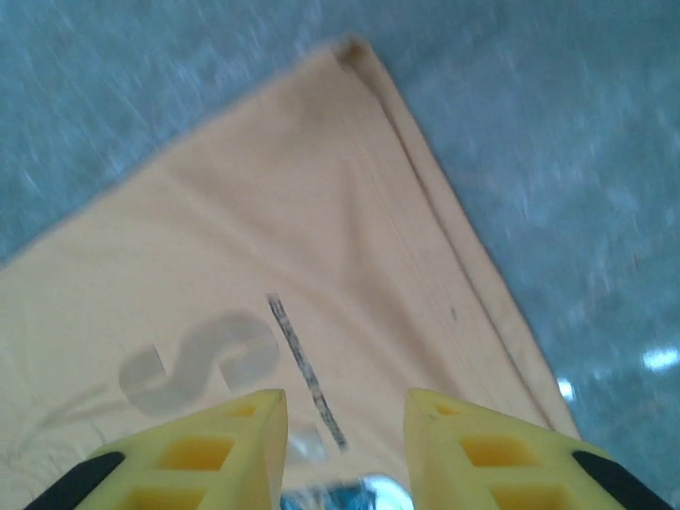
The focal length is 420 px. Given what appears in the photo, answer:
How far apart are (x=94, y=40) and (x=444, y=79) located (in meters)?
0.170

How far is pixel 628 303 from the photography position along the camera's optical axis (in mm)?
164

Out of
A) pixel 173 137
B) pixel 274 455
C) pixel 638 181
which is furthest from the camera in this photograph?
pixel 173 137

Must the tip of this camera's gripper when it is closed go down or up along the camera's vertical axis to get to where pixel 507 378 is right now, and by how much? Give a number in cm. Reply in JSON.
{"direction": "down", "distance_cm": 2.0}

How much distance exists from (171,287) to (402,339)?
0.121m

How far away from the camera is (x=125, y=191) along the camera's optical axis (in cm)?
21.2

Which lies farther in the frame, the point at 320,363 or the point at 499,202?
the point at 320,363

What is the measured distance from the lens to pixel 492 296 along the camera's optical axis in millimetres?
176

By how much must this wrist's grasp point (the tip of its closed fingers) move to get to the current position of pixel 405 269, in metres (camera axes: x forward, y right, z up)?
(0.090, 0.026, 0.027)

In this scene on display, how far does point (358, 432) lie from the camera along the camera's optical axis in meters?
0.203

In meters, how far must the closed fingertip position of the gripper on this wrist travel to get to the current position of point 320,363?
0.110

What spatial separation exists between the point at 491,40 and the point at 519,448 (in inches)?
5.85

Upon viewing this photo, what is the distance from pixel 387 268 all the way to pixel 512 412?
8.4 centimetres

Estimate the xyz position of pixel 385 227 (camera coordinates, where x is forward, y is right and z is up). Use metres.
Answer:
(0.182, 0.018, 0.010)

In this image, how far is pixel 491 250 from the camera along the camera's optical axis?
17.3 centimetres

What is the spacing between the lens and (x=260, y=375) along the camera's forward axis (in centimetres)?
21.1

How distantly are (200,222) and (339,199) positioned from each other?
0.072 m

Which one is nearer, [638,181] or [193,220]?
[638,181]

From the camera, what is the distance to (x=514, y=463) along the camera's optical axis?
7.0 cm

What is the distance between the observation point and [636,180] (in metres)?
0.155

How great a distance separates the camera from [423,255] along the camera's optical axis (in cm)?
18.0

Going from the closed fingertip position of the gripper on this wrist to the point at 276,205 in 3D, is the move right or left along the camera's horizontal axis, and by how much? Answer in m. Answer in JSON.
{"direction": "left", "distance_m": 0.032}

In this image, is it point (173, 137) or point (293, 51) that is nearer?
point (293, 51)

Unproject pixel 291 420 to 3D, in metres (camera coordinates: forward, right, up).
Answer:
(0.211, -0.027, -0.086)

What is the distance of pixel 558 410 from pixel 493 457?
129 millimetres

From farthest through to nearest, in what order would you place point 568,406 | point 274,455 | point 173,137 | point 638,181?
point 173,137, point 568,406, point 638,181, point 274,455

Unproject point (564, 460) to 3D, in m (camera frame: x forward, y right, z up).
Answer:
(0.061, 0.033, -0.031)
